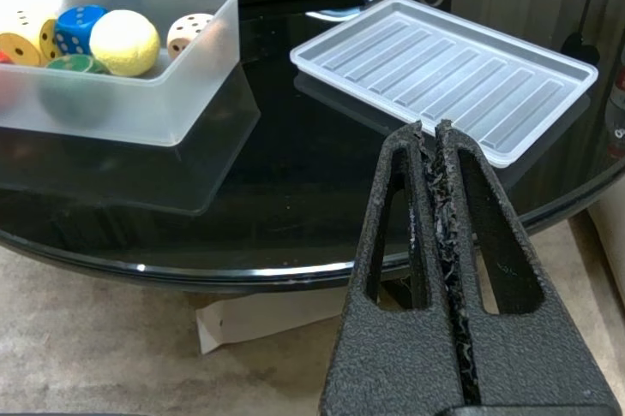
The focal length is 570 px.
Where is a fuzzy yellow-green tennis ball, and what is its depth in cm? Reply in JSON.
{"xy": [123, 42], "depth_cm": 52.6}
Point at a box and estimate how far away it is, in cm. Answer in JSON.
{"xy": [139, 110], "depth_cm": 45.4}
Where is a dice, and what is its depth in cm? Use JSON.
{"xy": [78, 18], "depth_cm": 55.3}
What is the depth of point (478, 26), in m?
0.611
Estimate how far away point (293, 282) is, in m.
0.395
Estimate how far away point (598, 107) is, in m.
0.540
